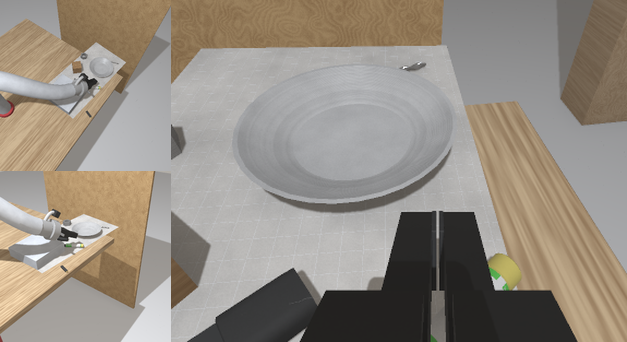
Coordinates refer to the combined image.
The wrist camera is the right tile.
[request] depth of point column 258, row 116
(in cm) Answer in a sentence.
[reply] The estimated depth of point column 258, row 116 from the camera is 25.6 centimetres.
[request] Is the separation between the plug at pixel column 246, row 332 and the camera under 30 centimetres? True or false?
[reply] True.
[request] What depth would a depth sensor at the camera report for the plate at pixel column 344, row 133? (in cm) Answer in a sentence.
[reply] From the viewpoint of this photo, the plate at pixel column 344, row 133 is 26.2 centimetres away.
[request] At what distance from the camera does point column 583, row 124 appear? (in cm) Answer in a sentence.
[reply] From the lens, point column 583, row 124 is about 151.4 centimetres away.
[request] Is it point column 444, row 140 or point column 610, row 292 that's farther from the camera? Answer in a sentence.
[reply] Of the two, point column 444, row 140 and point column 610, row 292, the farther is point column 444, row 140.
